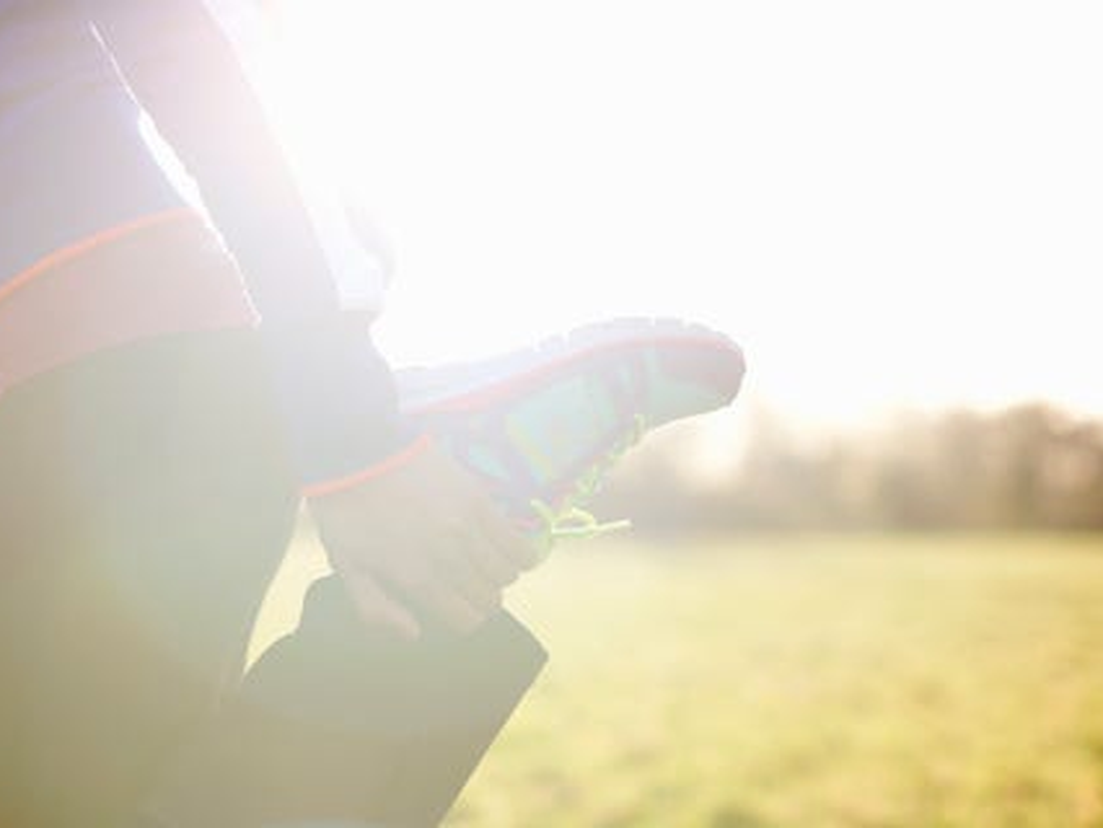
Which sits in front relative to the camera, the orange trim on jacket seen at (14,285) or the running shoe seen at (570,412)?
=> the orange trim on jacket
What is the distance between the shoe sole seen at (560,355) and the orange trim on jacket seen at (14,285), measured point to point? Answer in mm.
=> 328 mm
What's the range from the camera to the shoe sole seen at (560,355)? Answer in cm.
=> 76.8 cm
